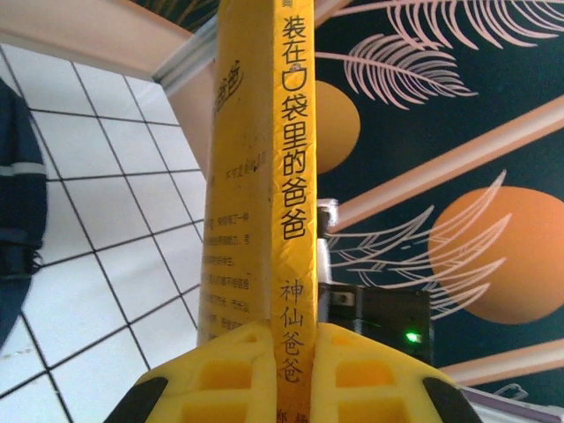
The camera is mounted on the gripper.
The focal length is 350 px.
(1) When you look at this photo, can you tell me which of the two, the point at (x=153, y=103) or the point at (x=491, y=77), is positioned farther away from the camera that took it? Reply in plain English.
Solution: Depth comparison of the point at (x=153, y=103) and the point at (x=491, y=77): the farther is the point at (x=153, y=103).
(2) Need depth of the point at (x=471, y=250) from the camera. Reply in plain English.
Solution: The estimated depth of the point at (x=471, y=250) from the camera is 22.9 inches.
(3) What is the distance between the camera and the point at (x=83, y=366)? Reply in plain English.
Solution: The z-distance from the camera to the point at (x=83, y=366) is 14.3 inches.
